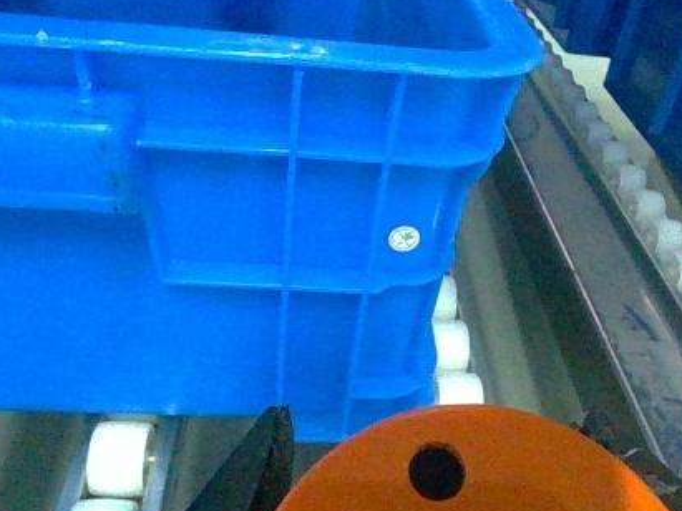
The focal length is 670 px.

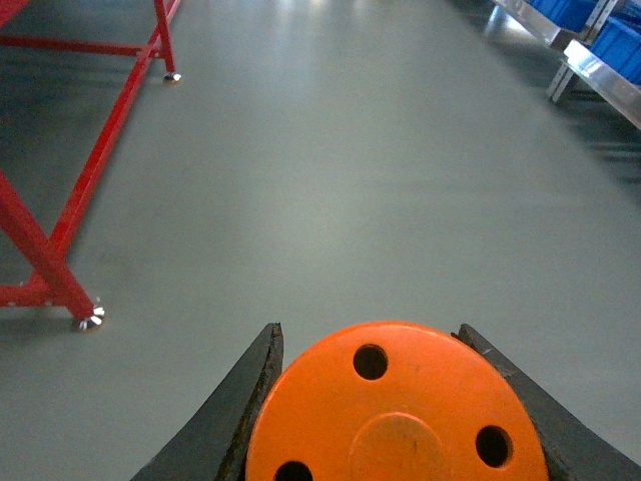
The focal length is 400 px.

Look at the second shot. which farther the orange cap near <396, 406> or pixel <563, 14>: pixel <563, 14>
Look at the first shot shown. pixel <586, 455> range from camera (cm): 7
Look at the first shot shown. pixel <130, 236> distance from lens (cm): 20
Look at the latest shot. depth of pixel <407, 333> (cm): 7
